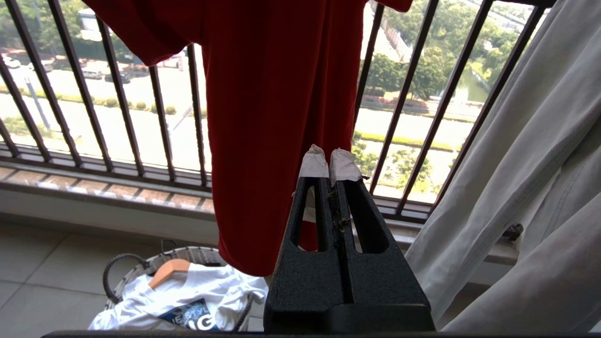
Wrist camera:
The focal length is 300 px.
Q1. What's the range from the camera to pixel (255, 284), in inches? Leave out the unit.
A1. 32.2

